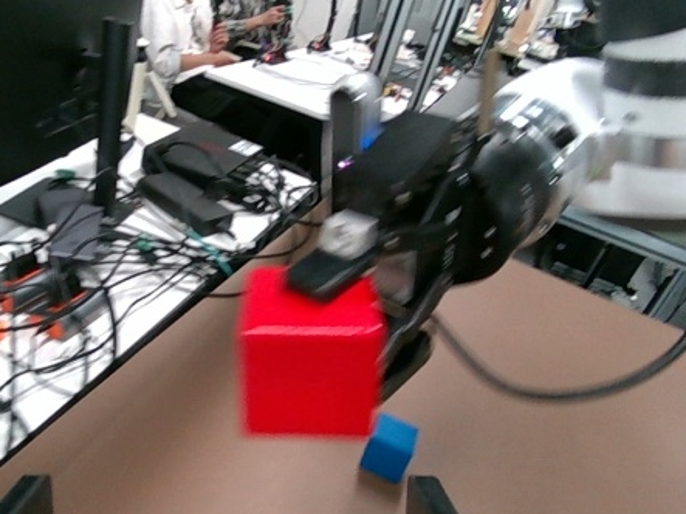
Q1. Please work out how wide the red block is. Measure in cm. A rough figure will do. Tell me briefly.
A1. Probably around 6 cm.

